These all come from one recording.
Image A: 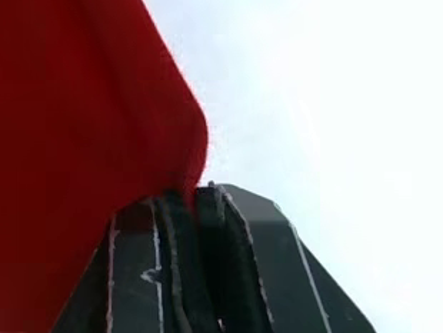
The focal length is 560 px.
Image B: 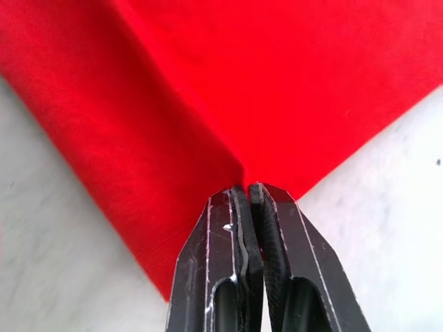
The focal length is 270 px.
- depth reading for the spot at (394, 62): 15.9 centimeters.
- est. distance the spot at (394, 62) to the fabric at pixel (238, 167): 12.4 centimeters.
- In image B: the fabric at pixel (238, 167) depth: 10.9 centimeters.
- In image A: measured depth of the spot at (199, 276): 7.3 centimeters.
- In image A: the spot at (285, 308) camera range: 6.8 centimeters.
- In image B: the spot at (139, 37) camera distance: 11.0 centimeters.
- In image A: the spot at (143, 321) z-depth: 6.4 centimeters.
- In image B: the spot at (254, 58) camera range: 12.9 centimeters.
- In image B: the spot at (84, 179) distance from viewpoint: 10.4 centimeters.
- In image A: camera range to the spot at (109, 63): 8.9 centimeters.
